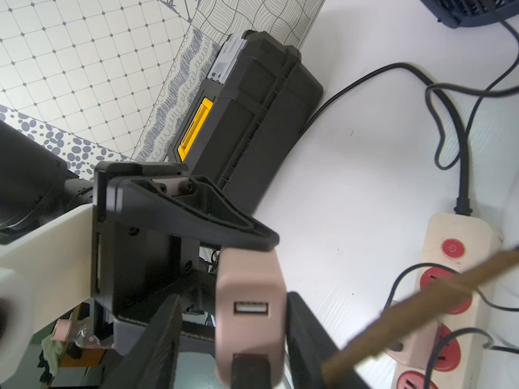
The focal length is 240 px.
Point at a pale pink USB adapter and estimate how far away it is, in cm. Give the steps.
Position in the image: (251, 287)
Edge pixels: (215, 317), (285, 318)
Size in pixels = √((285 - 215)² + (318 - 317)²) = 70 px
True size ≈ 2.5 cm
Distance from the camera = focal length · true size / size in pixels = 240 · 2.5 / 70 = 8.6 cm
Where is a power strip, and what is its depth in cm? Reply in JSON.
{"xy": [462, 240], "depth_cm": 22.1}
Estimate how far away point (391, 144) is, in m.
0.337
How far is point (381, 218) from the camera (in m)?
0.314
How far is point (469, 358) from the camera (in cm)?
19.8
